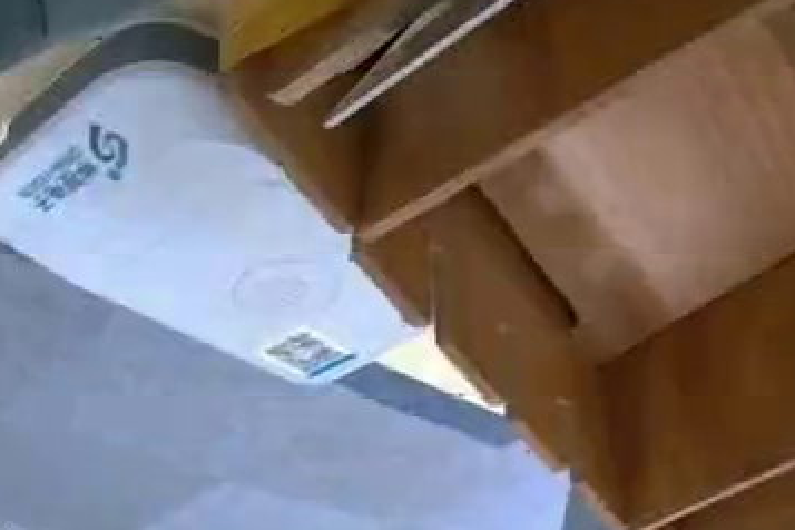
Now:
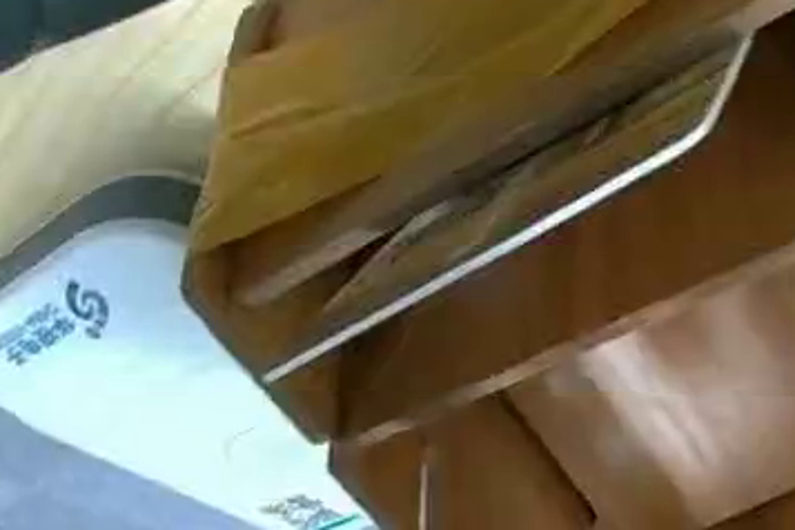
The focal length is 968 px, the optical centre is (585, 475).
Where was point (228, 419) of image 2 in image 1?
[233, 260]
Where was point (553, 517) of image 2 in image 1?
[539, 317]
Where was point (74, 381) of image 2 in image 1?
[97, 226]
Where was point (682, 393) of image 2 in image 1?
[647, 189]
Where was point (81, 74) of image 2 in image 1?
out of view
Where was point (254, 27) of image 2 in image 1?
out of view
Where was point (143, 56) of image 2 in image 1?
out of view
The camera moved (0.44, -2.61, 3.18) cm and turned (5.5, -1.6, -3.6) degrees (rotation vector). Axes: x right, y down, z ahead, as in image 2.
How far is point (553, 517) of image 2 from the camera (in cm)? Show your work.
Same point in image 1: (539, 317)
Lens distortion: small
Corrected for the turn = (539, 317) rotated by (-5.5, 1.6, 3.6) degrees = (573, 410)
Parallax in y = 410 − 517 = -107 px
Pixels from centre = 410 − 475 = -65 px
Depth = (focal length × move down − pixels from centre × move ahead) / parallax = (968 × (-2.61) − (-65) × 3.18) / (-107) = (-2526.48 − (-206.7)) / (-107) = -2319.78 / (-107) = 21.7 cm
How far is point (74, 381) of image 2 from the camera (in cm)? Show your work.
Same point in image 1: (97, 226)
Lens distortion: small
Corrected for the turn = (97, 226) rotated by (-5.5, 1.6, 3.6) degrees = (153, 297)
Parallax in y = 297 − 381 = -84 px
Pixels from centre = 297 − 475 = -178 px
Depth = (focal length × move down − pixels from centre × move ahead) / parallax = (968 × (-2.61) − (-178) × 3.18) / (-84) = (-2526.48 − (-566.04)) / (-84) = -1960.44 / (-84) = 23.3 cm
